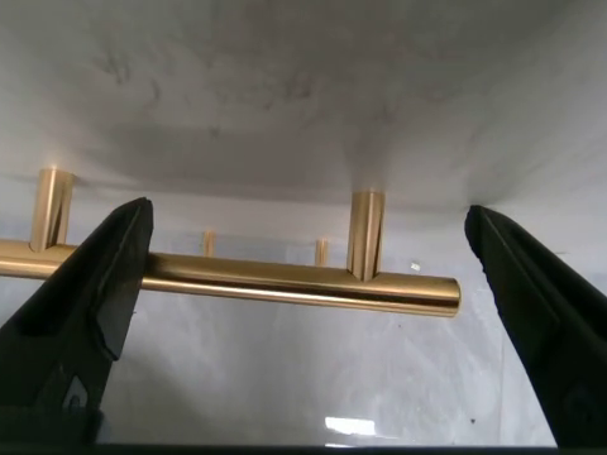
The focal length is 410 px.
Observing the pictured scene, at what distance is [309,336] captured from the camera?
52.3cm

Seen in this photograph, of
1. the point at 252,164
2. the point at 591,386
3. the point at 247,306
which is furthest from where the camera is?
the point at 247,306

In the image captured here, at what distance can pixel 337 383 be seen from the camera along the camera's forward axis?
0.531 metres

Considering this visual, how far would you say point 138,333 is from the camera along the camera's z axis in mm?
517

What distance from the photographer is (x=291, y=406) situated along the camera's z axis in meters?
0.531

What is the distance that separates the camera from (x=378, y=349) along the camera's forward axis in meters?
0.528

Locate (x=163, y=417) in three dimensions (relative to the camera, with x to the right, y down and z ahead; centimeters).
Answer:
(-18.1, 24.7, 52.6)

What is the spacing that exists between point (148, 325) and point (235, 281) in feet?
1.465

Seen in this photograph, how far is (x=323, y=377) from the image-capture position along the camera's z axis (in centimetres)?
53.0

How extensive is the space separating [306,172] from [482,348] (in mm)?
503

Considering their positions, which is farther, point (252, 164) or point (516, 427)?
point (516, 427)

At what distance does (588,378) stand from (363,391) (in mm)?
490

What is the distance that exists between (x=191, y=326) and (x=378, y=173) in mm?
458

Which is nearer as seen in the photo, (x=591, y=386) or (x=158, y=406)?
(x=591, y=386)

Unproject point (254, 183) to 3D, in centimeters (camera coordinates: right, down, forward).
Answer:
(-1.5, -1.4, 13.0)

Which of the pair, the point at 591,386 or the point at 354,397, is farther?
the point at 354,397

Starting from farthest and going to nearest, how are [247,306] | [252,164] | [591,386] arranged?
[247,306] → [252,164] → [591,386]

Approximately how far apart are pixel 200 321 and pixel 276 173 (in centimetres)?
43.9

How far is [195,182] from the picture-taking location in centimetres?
13.3

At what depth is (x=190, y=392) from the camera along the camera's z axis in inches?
20.75

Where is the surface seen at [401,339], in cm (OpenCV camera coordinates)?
(12.2, 14.1, 52.6)

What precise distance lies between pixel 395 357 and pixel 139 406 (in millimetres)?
335

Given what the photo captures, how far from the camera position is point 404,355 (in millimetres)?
531
